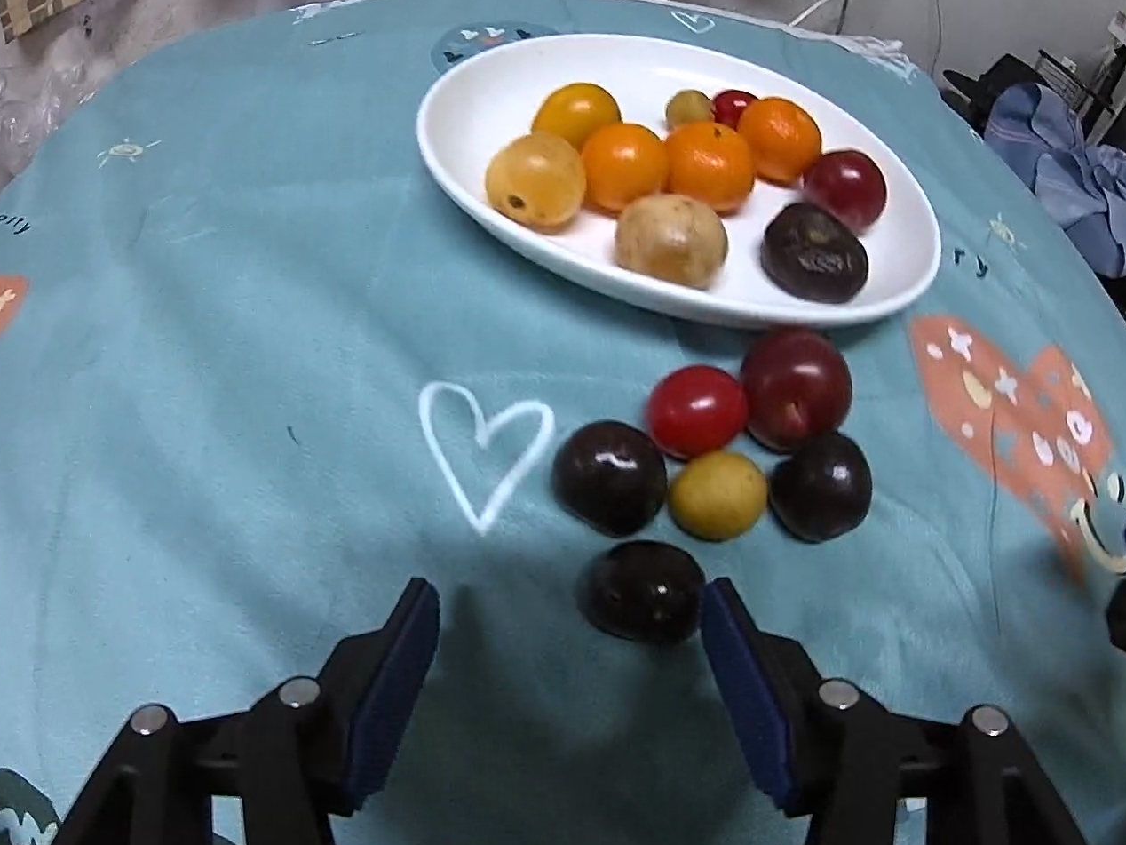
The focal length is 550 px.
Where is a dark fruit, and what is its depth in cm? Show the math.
Pixel: (611, 474)
Endpoints: (563, 443), (660, 507)
Span in pixels = √((660 - 563)² + (507 - 443)²) = 116 px
Real span ≈ 3.1 cm
Depth = focal length × real span / span in pixels = 550 × 3.1 / 116 = 14.7 cm
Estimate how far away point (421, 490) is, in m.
0.15
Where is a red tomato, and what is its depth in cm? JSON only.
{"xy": [694, 406], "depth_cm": 15.3}
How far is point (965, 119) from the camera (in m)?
0.78
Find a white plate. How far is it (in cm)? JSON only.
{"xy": [487, 101], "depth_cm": 23.8}
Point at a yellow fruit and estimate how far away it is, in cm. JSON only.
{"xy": [576, 109], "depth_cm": 20.5}
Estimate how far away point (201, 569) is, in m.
0.13
